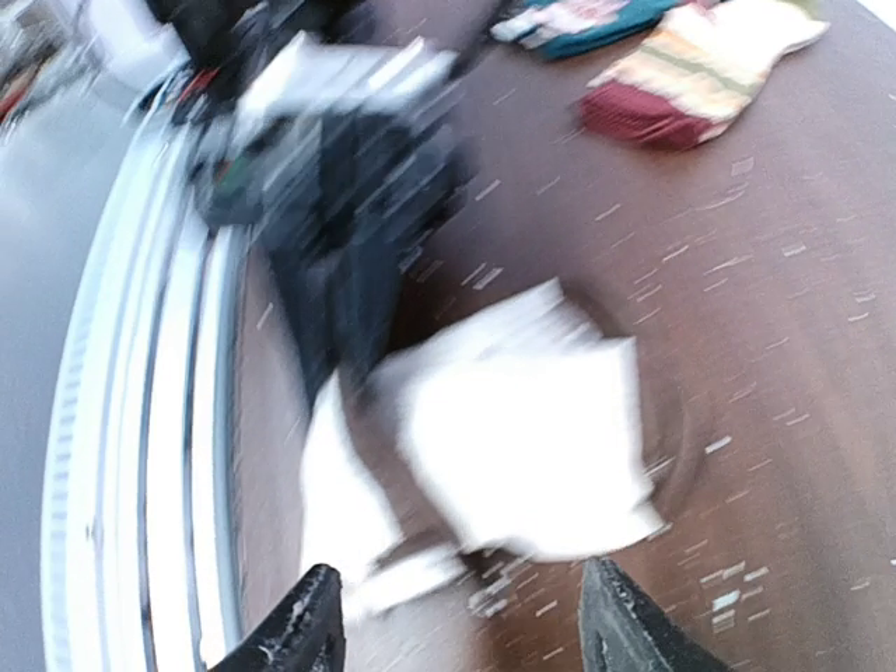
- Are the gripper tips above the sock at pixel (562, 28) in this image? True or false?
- false
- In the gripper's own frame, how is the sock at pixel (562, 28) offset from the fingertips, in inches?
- 3.0 inches right / 6.8 inches up / 11.4 inches forward
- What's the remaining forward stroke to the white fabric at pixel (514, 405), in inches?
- 3.4 inches
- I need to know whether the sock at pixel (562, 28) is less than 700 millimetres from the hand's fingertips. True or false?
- true
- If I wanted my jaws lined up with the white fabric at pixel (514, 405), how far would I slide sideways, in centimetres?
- 2.1 centimetres right
